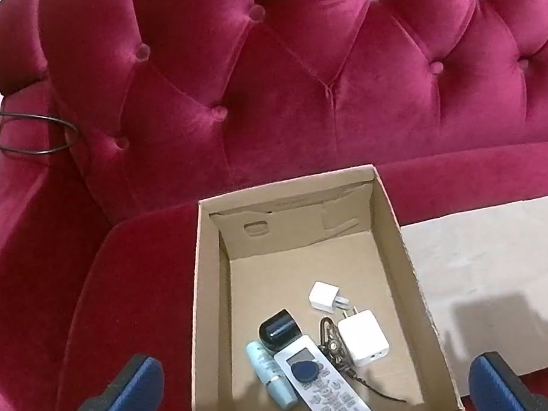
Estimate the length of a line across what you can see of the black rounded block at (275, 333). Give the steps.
True span ~ 4.5 cm
Edge pixels: (262, 343), (295, 320)
Span in pixels = sqrt((295 - 262)**2 + (343 - 320)**2) = 40 px
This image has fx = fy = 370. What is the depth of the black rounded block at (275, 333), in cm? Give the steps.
Distance = focal length * true span / span in pixels = 370 * 4.5 / 40 = 41.6 cm
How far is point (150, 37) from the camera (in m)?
0.481
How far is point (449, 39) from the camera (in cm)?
48.8
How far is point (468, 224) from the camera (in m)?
0.478
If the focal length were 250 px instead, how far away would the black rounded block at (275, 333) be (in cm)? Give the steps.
Distance = focal length * true span / span in pixels = 250 * 4.5 / 40 = 28.1 cm
